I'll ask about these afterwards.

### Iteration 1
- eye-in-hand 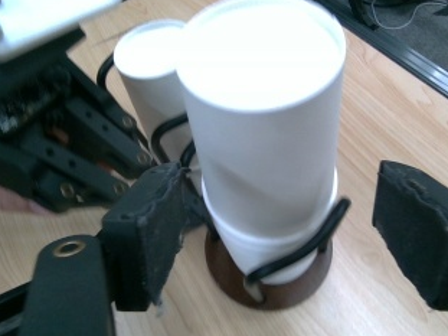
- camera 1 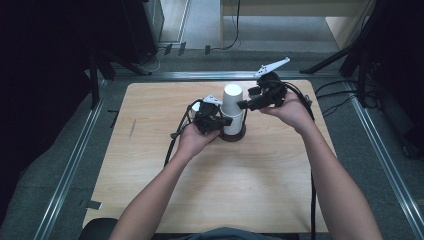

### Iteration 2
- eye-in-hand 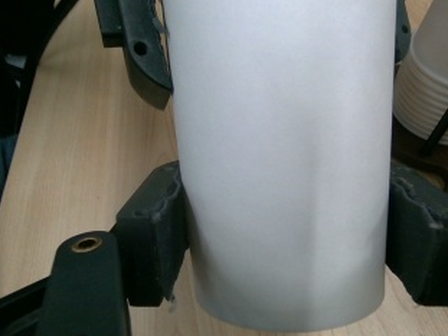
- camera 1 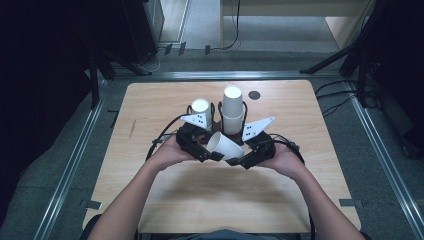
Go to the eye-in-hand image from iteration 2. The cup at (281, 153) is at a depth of 6.7 cm.
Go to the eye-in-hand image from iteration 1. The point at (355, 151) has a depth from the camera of 30.5 cm.
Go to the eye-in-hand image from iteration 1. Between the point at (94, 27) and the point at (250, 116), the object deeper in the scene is the point at (94, 27).
